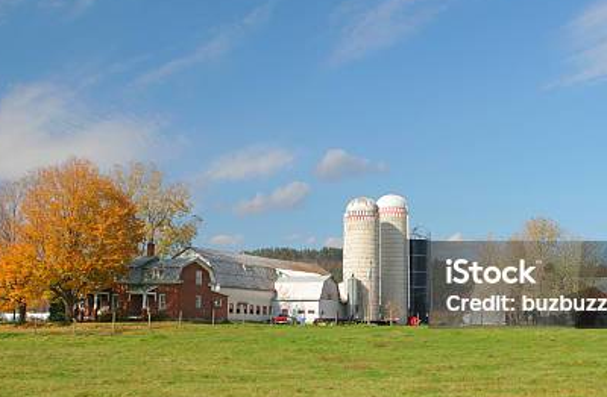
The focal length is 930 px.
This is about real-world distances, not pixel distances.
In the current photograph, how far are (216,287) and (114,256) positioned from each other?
44.2ft

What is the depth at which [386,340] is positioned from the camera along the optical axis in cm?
4451

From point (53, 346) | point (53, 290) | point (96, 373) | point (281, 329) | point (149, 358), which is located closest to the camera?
point (96, 373)

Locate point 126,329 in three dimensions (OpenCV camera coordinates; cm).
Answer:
(-1073, 798, 5694)

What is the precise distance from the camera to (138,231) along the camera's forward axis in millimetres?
68523

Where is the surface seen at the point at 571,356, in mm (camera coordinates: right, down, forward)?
(10572, 6265, 36200)

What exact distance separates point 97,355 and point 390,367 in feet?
42.6

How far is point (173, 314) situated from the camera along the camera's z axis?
7273 centimetres

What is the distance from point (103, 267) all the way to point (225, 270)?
644 inches

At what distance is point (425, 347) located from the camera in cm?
4088

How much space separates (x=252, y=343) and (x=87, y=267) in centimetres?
2303

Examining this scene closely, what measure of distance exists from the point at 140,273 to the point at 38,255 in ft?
40.1

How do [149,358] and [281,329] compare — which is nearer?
[149,358]

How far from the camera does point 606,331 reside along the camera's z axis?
165 feet

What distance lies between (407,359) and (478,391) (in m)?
10.00

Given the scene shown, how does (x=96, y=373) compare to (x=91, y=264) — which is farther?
(x=91, y=264)

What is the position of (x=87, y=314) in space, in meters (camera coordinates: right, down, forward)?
(-17.13, 9.21, 74.42)

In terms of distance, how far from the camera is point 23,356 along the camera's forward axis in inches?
1502

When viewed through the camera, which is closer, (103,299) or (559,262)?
(559,262)

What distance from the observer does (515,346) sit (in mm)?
41010

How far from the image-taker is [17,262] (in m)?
62.2

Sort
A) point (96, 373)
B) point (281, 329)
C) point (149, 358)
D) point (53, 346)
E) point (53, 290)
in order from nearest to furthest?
point (96, 373), point (149, 358), point (53, 346), point (281, 329), point (53, 290)

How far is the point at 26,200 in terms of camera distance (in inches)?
2535
